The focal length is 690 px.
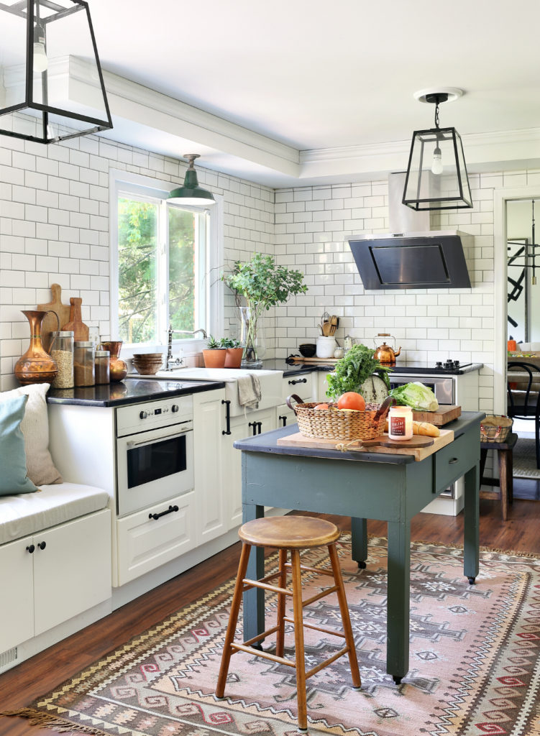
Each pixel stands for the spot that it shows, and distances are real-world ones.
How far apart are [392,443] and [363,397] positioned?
38 cm

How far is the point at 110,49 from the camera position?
11.1 ft

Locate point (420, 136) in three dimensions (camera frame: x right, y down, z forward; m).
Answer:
(0.91, -1.40, 4.14)

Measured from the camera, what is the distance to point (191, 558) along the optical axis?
12.7 feet

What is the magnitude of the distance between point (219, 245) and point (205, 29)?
2.30m

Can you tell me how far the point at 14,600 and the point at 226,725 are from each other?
96 centimetres

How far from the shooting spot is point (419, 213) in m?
5.27

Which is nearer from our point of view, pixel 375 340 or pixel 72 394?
pixel 72 394

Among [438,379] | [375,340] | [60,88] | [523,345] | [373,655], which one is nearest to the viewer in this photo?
[60,88]

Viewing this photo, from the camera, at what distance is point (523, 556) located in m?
3.96

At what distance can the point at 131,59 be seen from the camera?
3535 millimetres

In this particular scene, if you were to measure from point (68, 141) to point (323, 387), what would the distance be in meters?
2.66

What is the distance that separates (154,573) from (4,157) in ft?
7.36

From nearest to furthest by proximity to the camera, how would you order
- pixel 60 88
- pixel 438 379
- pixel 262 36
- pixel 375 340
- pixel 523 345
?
pixel 60 88 < pixel 262 36 < pixel 438 379 < pixel 375 340 < pixel 523 345

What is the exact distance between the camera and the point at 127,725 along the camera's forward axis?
2.31m

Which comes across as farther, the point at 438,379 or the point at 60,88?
the point at 438,379

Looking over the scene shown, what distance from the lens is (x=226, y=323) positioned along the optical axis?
5559mm

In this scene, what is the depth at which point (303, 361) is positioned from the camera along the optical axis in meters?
5.70

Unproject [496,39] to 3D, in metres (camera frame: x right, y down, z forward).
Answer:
(1.09, -1.58, 3.30)

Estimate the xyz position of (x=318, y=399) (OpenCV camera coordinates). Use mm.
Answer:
(389, 254, 5473)

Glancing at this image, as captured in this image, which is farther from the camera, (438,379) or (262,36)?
(438,379)

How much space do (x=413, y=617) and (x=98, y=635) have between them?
1414 millimetres

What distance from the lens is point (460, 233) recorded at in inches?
199
